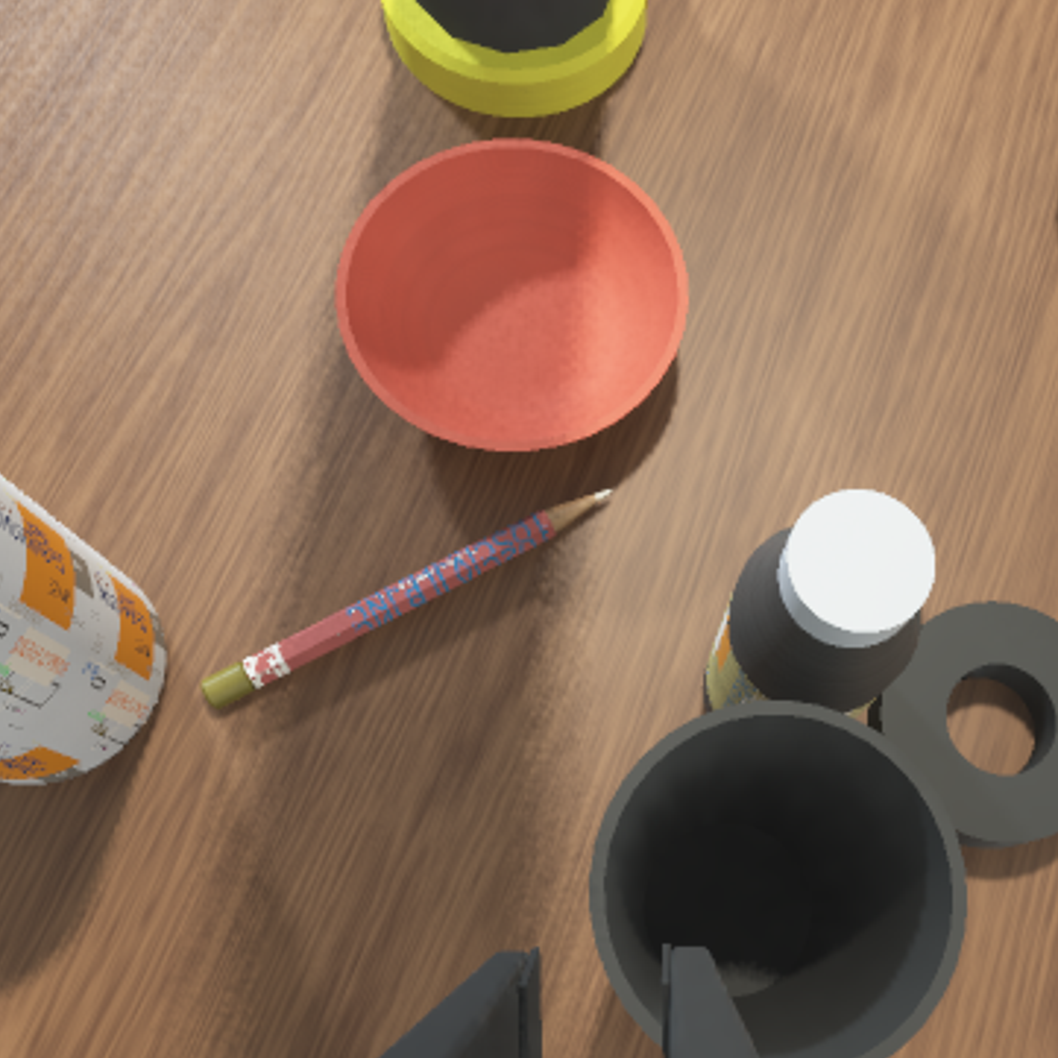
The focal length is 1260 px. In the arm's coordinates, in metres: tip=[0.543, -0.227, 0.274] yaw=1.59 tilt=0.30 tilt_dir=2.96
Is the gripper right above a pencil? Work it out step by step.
Pencil: pixel (391, 602)
Spot straight below the gripper: (601, 983)
Gap right in the image: about -0.060 m
Gap up in the image: about 0.107 m
Image right, in the arm's axes = (cos(yaw), sin(yaw)) = (cos(1.59), sin(1.59)) = (-0.019, 1.000)
Image up, in the arm's axes = (-sin(yaw), cos(yaw)) = (-1.000, -0.019)
Move = gap right * image right + gap up * image up = -0.060 * (-0.019, 1.000) + 0.107 * (-1.000, -0.019) = (-0.106, -0.062) m
New position = tip + move = (0.543, -0.227) + (-0.106, -0.062) = (0.437, -0.289) m
Length of the move = sqrt((-0.106)^2 + (-0.062)^2) = 0.123 m
Lined up (within 0.02 m)? 0.123 >= 0.02, so no
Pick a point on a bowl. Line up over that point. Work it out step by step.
Bowl: pixel (511, 294)
Spot straight below the gripper: (601, 983)
Gap right in the image: about -0.027 m
Gap up in the image: about 0.210 m
Image right, in the arm's axes = (cos(yaw), sin(yaw)) = (cos(1.59), sin(1.59)) = (-0.019, 1.000)
Image up, in the arm's axes = (-sin(yaw), cos(yaw)) = (-1.000, -0.019)
Move = gap right * image right + gap up * image up = -0.027 * (-0.019, 1.000) + 0.210 * (-1.000, -0.019) = (-0.209, -0.031) m
New position = tip + move = (0.543, -0.227) + (-0.209, -0.031) = (0.334, -0.258) m
Length of the move = sqrt((-0.209)^2 + (-0.031)^2) = 0.211 m
Lined up already (within 0.02 m)? 0.211 >= 0.02, so no
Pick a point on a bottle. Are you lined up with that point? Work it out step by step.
Bottle: pixel (825, 608)
Spot straight below the gripper: (601, 983)
Gap right in the image: about 0.044 m
Gap up in the image: about 0.071 m
Image right, in the arm's axes = (cos(yaw), sin(yaw)) = (cos(1.59), sin(1.59)) = (-0.019, 1.000)
Image up, in the arm's axes = (-sin(yaw), cos(yaw)) = (-1.000, -0.019)
Move = gap right * image right + gap up * image up = 0.044 * (-0.019, 1.000) + 0.071 * (-1.000, -0.019) = (-0.072, 0.043) m
New position = tip + move = (0.543, -0.227) + (-0.072, 0.043) = (0.471, -0.184) m
Length of the move = sqrt((-0.072)^2 + 0.043^2) = 0.084 m
Lined up (within 0.02 m)? 0.084 >= 0.02, so no
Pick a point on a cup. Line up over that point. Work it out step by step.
Cup: pixel (783, 883)
Spot straight below the gripper: (601, 983)
Gap right in the image: about 0.051 m
Gap up in the image: about 0.025 m
Image right, in the arm's axes = (cos(yaw), sin(yaw)) = (cos(1.59), sin(1.59)) = (-0.019, 1.000)
Image up, in the arm's axes = (-sin(yaw), cos(yaw)) = (-1.000, -0.019)
Move = gap right * image right + gap up * image up = 0.051 * (-0.019, 1.000) + 0.025 * (-1.000, -0.019) = (-0.026, 0.051) m
New position = tip + move = (0.543, -0.227) + (-0.026, 0.051) = (0.517, -0.176) m
Length of the move = sqrt((-0.026)^2 + 0.051^2) = 0.057 m
Lined up already (within 0.02 m)? 0.057 >= 0.02, so no
